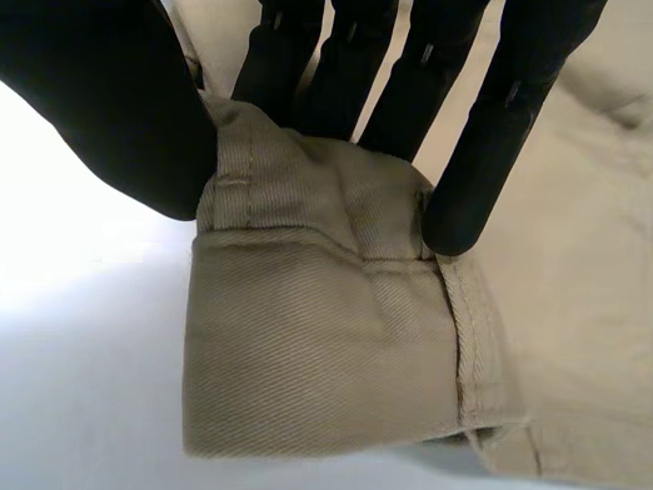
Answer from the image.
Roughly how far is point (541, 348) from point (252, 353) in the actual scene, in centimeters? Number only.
17.1

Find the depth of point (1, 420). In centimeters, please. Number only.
19.8

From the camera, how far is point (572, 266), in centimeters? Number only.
25.3

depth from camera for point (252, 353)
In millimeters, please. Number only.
108

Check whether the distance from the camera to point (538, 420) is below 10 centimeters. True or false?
false

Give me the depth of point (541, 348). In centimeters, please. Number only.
23.3

